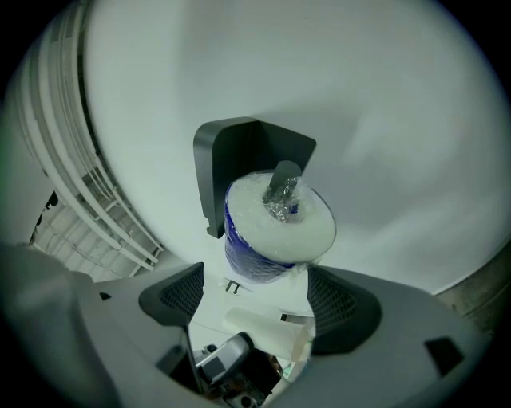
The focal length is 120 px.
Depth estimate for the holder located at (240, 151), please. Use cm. 13.3 centimeters, roughly.
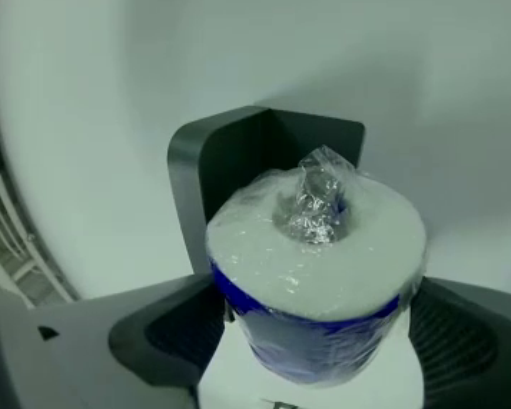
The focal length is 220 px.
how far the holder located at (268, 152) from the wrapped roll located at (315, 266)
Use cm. Best guess: 13.4 centimeters.
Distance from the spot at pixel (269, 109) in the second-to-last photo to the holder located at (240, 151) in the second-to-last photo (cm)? ~6.2 centimeters
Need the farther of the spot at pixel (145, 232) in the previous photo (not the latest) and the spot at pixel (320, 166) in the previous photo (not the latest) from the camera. The spot at pixel (145, 232) in the previous photo (not the latest) is deeper.
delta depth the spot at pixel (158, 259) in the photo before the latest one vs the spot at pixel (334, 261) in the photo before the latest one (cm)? It's 147.6 centimeters deeper.
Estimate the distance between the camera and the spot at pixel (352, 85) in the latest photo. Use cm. That's 12.5 centimeters.
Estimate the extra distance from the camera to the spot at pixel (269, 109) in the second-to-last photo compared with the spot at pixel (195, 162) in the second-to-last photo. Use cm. The spot at pixel (269, 109) in the second-to-last photo is farther by 2.7 centimeters.
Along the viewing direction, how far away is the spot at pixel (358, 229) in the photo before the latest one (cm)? Its depth is about 17.4 centimeters.
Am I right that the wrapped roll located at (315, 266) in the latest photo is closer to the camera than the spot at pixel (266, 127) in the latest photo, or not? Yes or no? yes
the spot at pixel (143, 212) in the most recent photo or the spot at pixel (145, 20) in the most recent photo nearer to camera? The spot at pixel (145, 20) in the most recent photo is closer.
